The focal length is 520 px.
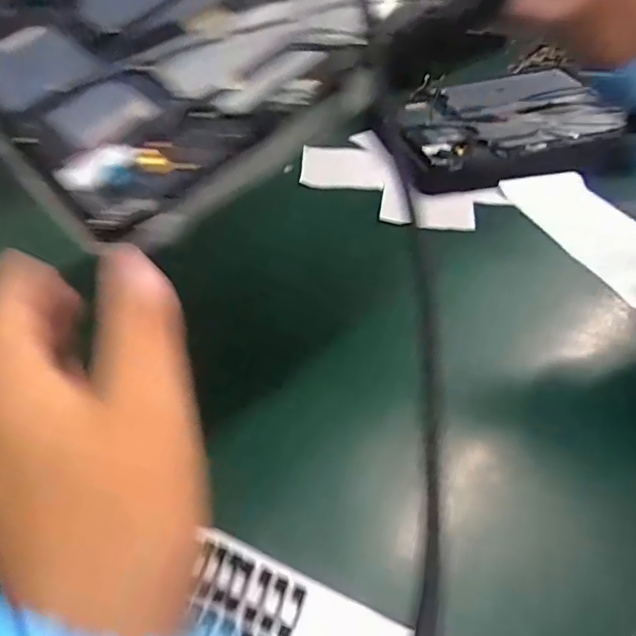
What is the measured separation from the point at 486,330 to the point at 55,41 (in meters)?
0.307

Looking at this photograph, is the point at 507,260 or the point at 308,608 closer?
the point at 308,608

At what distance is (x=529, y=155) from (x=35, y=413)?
17.13 inches

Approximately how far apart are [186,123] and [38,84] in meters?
0.065

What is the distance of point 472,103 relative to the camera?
1.708 ft

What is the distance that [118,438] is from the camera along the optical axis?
118mm

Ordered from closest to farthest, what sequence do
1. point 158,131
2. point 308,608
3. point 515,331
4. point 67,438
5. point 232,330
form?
point 67,438, point 158,131, point 308,608, point 232,330, point 515,331

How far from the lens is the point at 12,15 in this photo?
20.3 centimetres

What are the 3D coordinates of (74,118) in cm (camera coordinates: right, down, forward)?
(-9.3, -7.6, 18.6)

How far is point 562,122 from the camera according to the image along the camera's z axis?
0.469m

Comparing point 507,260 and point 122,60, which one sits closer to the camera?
point 122,60

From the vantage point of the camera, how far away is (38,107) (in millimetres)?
187

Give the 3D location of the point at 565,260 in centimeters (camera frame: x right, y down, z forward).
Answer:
(17.0, -4.2, 38.8)

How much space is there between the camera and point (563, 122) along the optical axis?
1.537 feet

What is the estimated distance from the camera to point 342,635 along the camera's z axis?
20.6 cm

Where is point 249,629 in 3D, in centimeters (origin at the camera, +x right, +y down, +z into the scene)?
(-2.7, 11.6, 20.2)

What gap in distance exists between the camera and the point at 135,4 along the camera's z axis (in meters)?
0.215

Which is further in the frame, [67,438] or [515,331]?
[515,331]

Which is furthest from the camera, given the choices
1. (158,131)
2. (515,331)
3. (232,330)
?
(515,331)

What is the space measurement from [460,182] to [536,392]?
0.179m

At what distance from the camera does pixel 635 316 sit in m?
0.349

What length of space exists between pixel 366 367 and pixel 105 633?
25.9 cm

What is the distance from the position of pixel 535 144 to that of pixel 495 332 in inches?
7.21
